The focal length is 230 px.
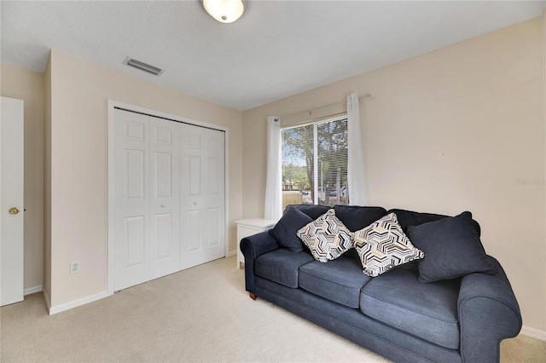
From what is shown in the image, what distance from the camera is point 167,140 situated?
301 centimetres

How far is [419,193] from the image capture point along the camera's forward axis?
229 centimetres

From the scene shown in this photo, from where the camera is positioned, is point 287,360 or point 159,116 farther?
point 159,116

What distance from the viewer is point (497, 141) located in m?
1.92

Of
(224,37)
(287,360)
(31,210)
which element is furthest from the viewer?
(31,210)

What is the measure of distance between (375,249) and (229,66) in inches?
90.5

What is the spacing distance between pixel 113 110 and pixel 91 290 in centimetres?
191

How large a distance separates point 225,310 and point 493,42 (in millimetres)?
3313

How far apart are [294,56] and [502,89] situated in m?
1.79

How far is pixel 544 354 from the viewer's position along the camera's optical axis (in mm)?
1592

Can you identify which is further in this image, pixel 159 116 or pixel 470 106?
pixel 159 116

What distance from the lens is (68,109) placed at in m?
2.25

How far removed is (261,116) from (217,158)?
979 millimetres

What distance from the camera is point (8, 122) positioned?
7.41ft

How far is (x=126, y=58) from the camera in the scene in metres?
2.33

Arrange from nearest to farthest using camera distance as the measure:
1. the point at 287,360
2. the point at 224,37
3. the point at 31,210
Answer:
the point at 287,360 < the point at 224,37 < the point at 31,210

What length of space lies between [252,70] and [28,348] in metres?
3.04

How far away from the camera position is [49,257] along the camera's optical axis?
2246 mm

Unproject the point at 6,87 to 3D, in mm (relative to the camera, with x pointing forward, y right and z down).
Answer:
(2355, -2724, -963)

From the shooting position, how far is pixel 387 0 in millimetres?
1606

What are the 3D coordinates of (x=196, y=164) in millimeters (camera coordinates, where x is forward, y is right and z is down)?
(3348, -1109, -242)

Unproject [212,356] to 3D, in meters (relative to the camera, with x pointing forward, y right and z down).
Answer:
(1.59, -0.42, 1.21)
